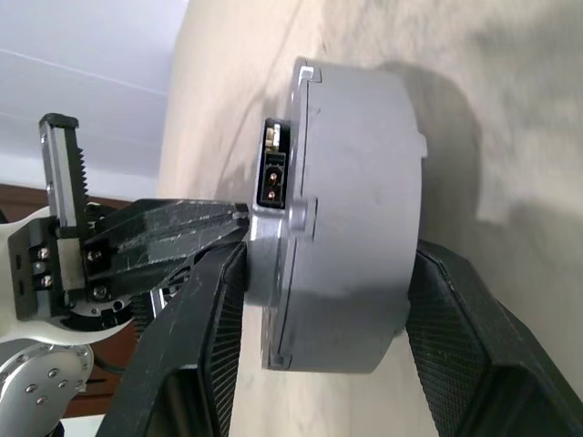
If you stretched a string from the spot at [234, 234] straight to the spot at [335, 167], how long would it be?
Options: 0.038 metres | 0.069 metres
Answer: 0.038 metres
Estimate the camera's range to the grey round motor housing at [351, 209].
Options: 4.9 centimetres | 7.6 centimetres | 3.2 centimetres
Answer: 7.6 centimetres
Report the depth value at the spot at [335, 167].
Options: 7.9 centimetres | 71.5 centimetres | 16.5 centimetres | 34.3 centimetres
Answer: 7.9 centimetres
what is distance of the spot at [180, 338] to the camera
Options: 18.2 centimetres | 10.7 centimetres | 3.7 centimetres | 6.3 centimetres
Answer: 6.3 centimetres
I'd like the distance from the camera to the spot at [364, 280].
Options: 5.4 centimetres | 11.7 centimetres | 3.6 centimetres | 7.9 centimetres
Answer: 7.9 centimetres
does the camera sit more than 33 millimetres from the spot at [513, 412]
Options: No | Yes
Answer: Yes
